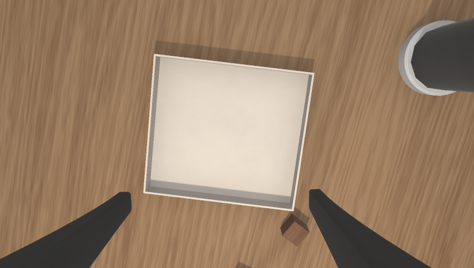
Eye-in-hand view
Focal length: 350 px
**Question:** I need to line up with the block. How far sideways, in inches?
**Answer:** 3.2 inches right

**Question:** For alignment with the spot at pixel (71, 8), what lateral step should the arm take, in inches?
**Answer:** 8.0 inches left

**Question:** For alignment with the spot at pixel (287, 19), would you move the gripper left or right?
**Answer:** right

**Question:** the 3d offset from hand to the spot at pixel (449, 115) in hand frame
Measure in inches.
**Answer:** 11.1 inches right, 0.6 inches up and 11.5 inches forward

